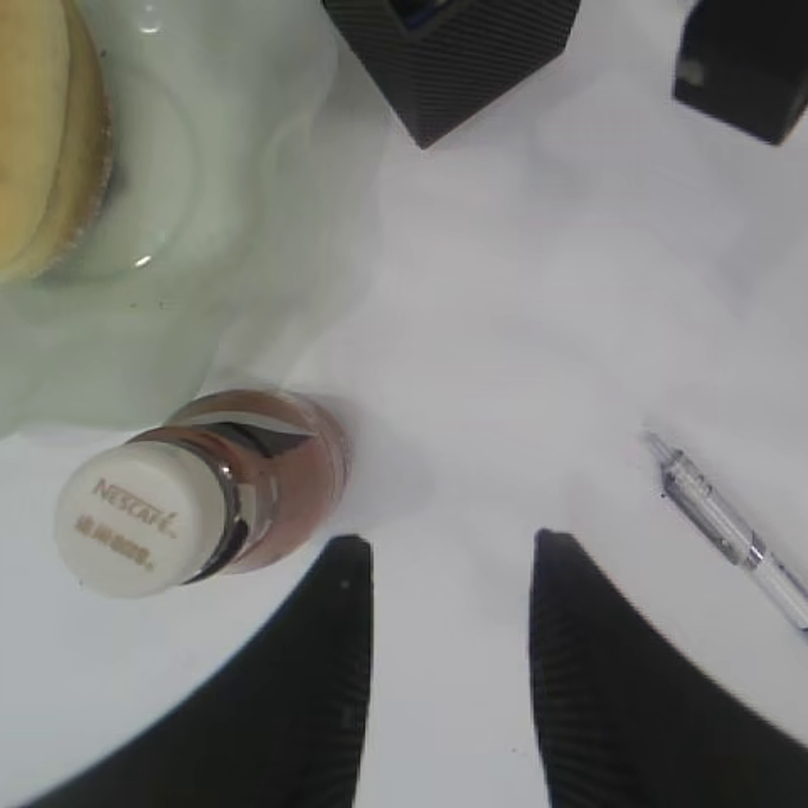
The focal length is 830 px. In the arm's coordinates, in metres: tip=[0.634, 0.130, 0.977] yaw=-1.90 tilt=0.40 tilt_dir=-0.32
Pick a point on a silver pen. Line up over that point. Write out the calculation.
Silver pen: pixel (687, 487)
Going straight down, the gripper lands at: (444, 472)
Offset right in the picture ~ 0.096 m
Offset up in the picture ~ -0.004 m
Picture right, in the arm's axes = (cos(yaw), sin(yaw)) = (cos(-1.90), sin(-1.90)) = (-0.323, -0.946)
Picture up, in the arm's axes = (-sin(yaw), cos(yaw)) = (0.946, -0.323)
Move = offset right * picture right + offset up * picture up = 0.096 * (-0.323, -0.946) + (-0.004) * (0.946, -0.323) = (-0.035, -0.090) m
Target = tip + move = (0.634, 0.130) + (-0.035, -0.090) = (0.599, 0.040) m
Distance to move = sqrt((-0.035)**2 + (-0.090)**2) = 0.097 m
Lined up already (within 0.02 m)? 0.097 >= 0.02, so no
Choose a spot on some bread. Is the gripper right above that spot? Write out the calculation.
Bread: pixel (9, 105)
Going straight down, the gripper lands at: (444, 472)
Offset right in the picture ~ -0.144 m
Offset up in the picture ~ 0.123 m
Picture right, in the arm's axes = (cos(yaw), sin(yaw)) = (cos(-1.90), sin(-1.90)) = (-0.323, -0.946)
Picture up, in the arm's axes = (-sin(yaw), cos(yaw)) = (0.946, -0.323)
Move = offset right * picture right + offset up * picture up = -0.144 * (-0.323, -0.946) + 0.123 * (0.946, -0.323) = (0.163, 0.096) m
Target = tip + move = (0.634, 0.130) + (0.163, 0.096) = (0.797, 0.226) m
Distance to move = sqrt(0.163**2 + 0.096**2) = 0.189 m
Lined up (within 0.02 m)? 0.189 >= 0.02, so no
